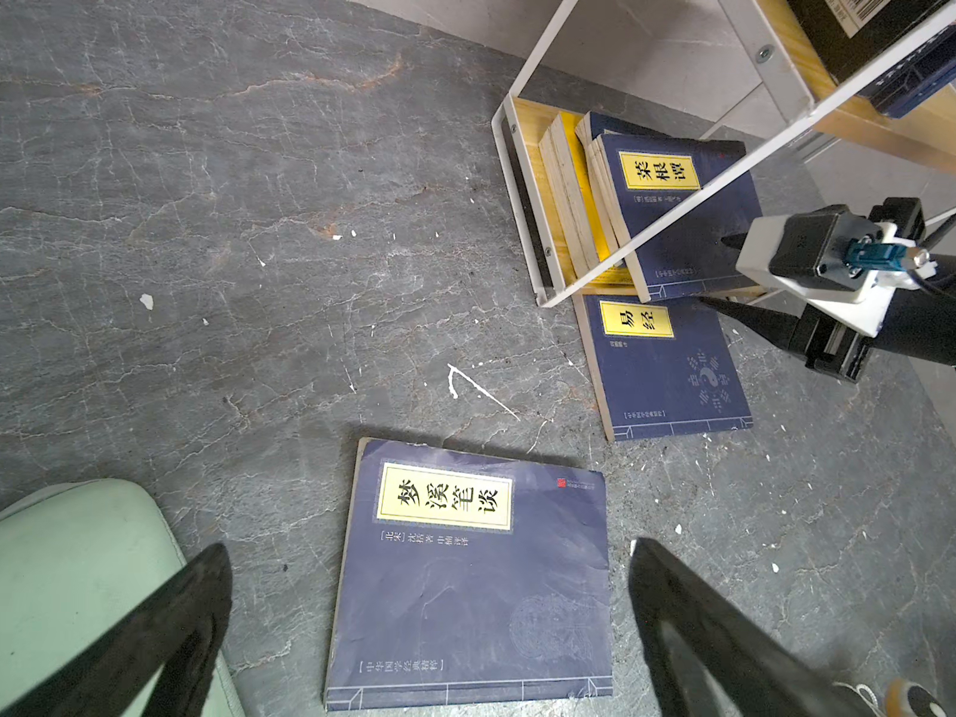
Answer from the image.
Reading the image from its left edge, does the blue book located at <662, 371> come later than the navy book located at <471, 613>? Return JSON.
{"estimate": "yes"}
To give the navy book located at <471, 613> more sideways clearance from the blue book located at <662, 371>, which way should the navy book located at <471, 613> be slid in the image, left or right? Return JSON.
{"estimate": "left"}
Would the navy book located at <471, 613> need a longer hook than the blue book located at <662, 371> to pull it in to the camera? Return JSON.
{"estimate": "no"}
